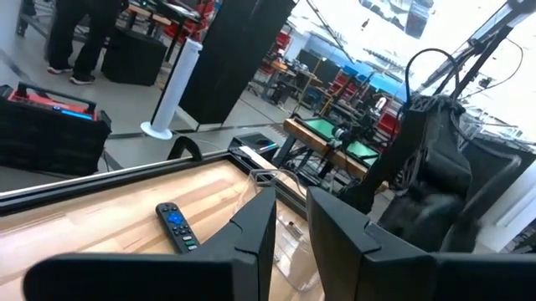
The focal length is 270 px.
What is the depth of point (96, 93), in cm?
277.4
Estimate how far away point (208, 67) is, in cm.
301.4
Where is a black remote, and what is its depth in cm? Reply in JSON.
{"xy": [179, 232], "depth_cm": 45.5}
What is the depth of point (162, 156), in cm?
237.4
